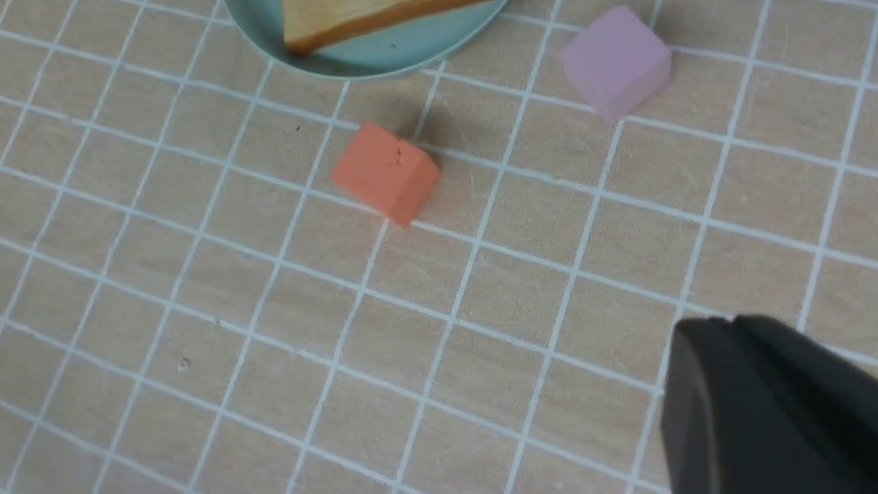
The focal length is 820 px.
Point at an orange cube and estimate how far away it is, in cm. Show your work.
Pixel: (387, 174)
Endpoints: (346, 149), (427, 197)
Apparent size = √((427 - 346)² + (197 - 149)²) = 94 px
Physical size ≈ 4.7 cm
Distance from the camera = focal length × physical size / apparent size = 820 × 4.7 / 94 = 41.0 cm
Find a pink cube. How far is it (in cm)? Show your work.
Pixel: (617, 58)
Endpoints: (584, 29), (647, 96)
Apparent size = √((647 - 584)² + (96 - 29)²) = 92 px
Physical size ≈ 4.3 cm
Distance from the camera = focal length × physical size / apparent size = 820 × 4.3 / 92 = 38.3 cm
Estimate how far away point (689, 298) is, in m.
0.367
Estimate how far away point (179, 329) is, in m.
0.434
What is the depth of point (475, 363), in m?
0.386
